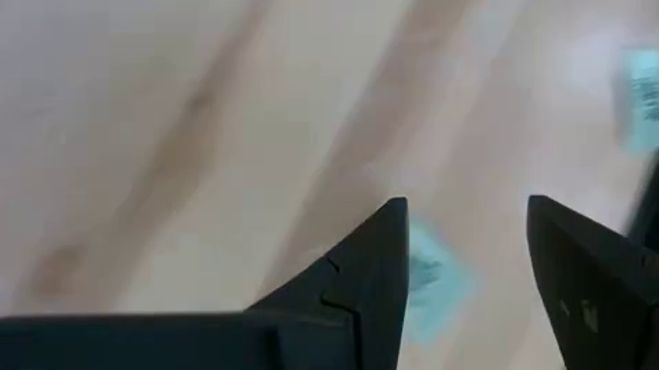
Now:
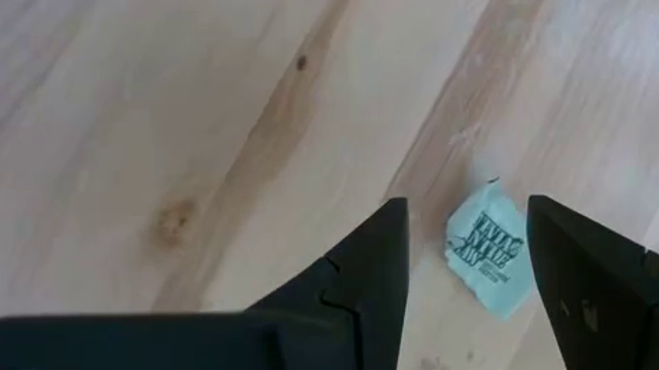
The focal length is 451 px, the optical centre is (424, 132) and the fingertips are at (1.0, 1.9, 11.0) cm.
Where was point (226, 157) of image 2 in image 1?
[115, 200]
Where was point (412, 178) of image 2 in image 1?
[319, 208]
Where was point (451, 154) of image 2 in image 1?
[362, 182]
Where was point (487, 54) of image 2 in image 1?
[392, 87]
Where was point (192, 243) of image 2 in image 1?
[77, 290]
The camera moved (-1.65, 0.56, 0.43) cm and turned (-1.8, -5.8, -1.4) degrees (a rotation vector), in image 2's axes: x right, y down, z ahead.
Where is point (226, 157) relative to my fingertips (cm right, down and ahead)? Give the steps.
Match in image 1: (115, 200)
Lens distortion: small
Corrected for the turn = (115, 200) rotated by (1.8, 5.8, 1.4) degrees = (178, 175)
Parallax in x = 178 - 226 = -48 px
Pixels from centre = 178 - 424 = -246 px
Depth = (focal length · move right - pixels from centre · move ahead) / parallax = (451 · (-1.65) - (-246) · 0.43) / (-48) = (-744.15 - (-105.78)) / (-48) = -638.37 / (-48) = 13.3 cm
Right of the camera = (x - centre x) · depth / focal length = (226 - 424) · 13.3 / 451 = -5.8 cm
Down from the camera = (y - centre y) · depth / focal length = (157 - 132) · 13.3 / 451 = 0.7 cm
From the fingertips = (right, down, depth) - fingertips = (-5.8, 0.7, 13.3) - (1.0, 1.9, 11.0) = (-6.8, -1.2, 2.3) cm
Would closing now pinch that exact spot? no
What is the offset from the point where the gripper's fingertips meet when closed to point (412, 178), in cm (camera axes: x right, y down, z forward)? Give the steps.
Match in image 1: (319, 208)
Lens distortion: small
Corrected for the turn = (319, 208) rotated by (1.8, 5.8, 1.4) degrees = (365, 190)
Parallax in x = 365 - 412 = -47 px
Pixels from centre = 365 - 424 = -59 px
Depth = (focal length · move right - pixels from centre · move ahead) / parallax = (451 · (-1.65) - (-59) · 0.43) / (-47) = (-744.15 - (-25.37)) / (-47) = -718.78 / (-47) = 15.3 cm
Right of the camera = (x - centre x) · depth / focal length = (412 - 424) · 15.3 / 451 = -0.4 cm
Down from the camera = (y - centre y) · depth / focal length = (178 - 132) · 15.3 / 451 = 1.6 cm
From the fingertips = (right, down, depth) - fingertips = (-0.4, 1.6, 15.3) - (1.0, 1.9, 11.0) = (-1.4, -0.3, 4.3) cm
Would closing now pinch that exact spot? no
